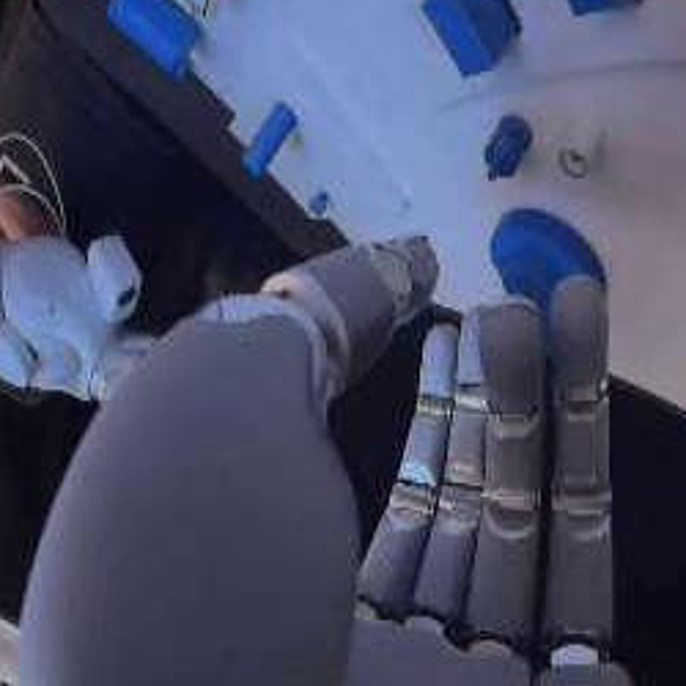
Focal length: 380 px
The distance from the camera to the spot at pixel column 311, row 152 is 26 cm.
The distance between the lens and the spot at pixel column 519, row 105 is 12 cm.
In camera coordinates, the spot at pixel column 613, row 138 has a depth of 10 cm.
Measured point to point, the spot at pixel column 613, row 138 and the spot at pixel column 311, row 152 are 20 cm apart.
The actual distance between the spot at pixel column 536, row 31 and the spot at pixel column 514, row 78 is close to 2 cm.
The depth of the spot at pixel column 627, row 174 is 11 cm.
Of the two, the spot at pixel column 209, row 89 and the spot at pixel column 536, row 31, the one nearest the camera is the spot at pixel column 536, row 31.
The spot at pixel column 627, row 174 lies at a distance from the spot at pixel column 209, row 89 of about 33 cm.
